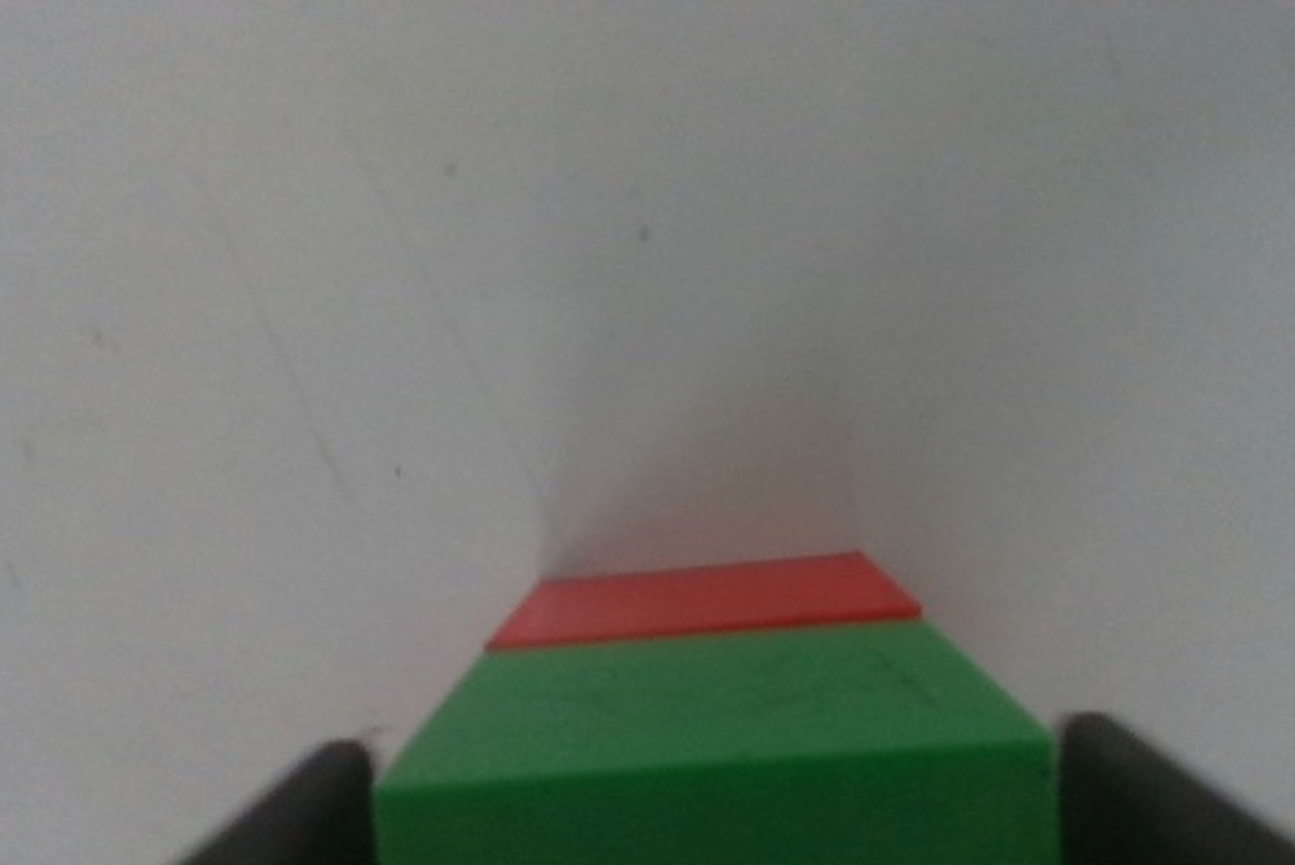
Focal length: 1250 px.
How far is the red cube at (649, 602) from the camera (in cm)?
18.0
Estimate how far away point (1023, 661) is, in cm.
19.2
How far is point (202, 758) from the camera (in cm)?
19.2
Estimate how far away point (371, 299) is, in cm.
18.4
